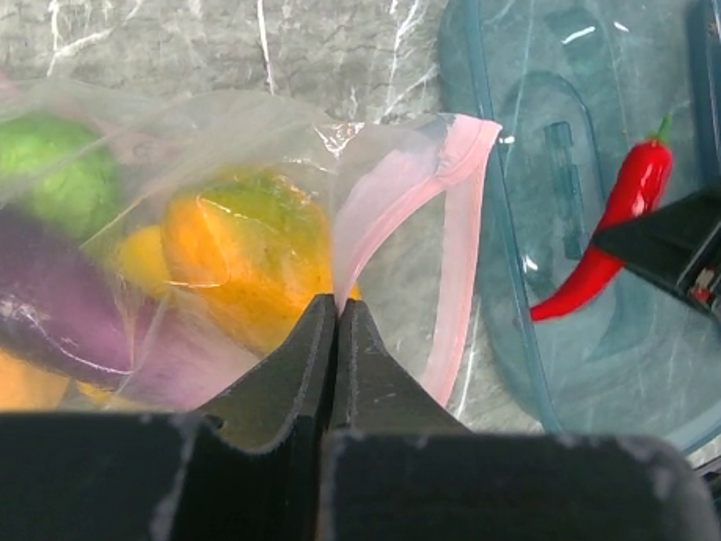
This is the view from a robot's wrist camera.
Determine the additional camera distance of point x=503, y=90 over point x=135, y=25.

11.7 cm

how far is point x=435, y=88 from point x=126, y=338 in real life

26.4 cm

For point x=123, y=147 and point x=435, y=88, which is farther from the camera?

Point x=435, y=88

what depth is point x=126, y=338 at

24.1 cm

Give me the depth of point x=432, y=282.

40.9 cm

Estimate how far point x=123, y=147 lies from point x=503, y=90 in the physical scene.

26.4 cm

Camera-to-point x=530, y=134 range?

44.6 cm

